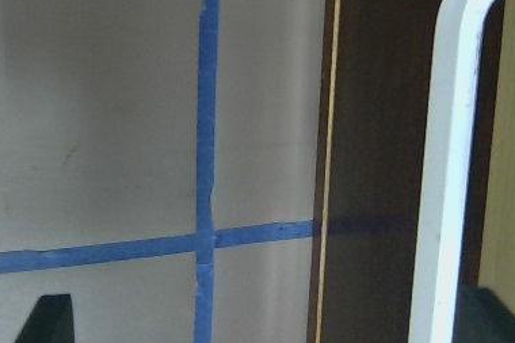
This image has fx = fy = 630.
From fingertips to the white handle, what's the distance? Use mm. Tell me briefly.

I'd put it at 100 mm.

